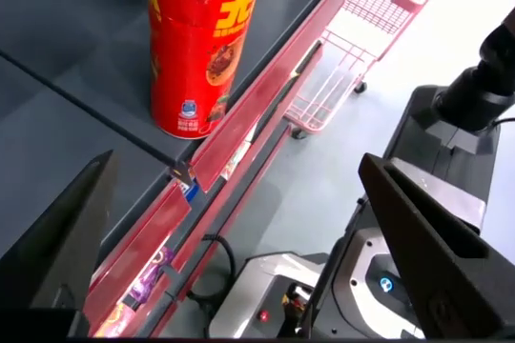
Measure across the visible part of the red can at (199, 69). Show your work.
True span ≈ 6.0 cm
Opposite edges: (152, 69), (236, 69)
Span in pixels = 236 - 152 = 84 px
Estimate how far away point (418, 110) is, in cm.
52.5
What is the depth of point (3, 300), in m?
0.07
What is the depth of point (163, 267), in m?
0.60
